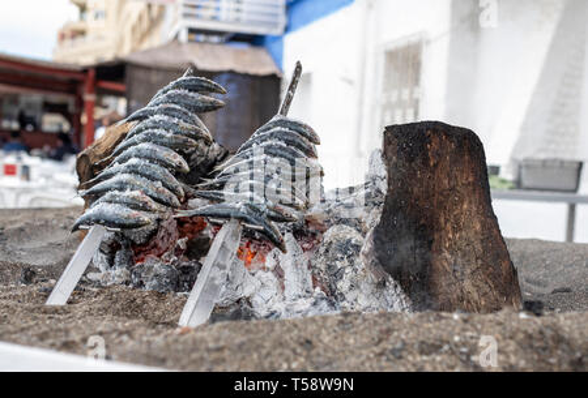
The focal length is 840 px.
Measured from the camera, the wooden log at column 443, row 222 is 1.3 m away.
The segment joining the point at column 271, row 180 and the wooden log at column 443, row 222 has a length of 0.3 m.
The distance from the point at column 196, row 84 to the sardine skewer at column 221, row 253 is 0.4 m.
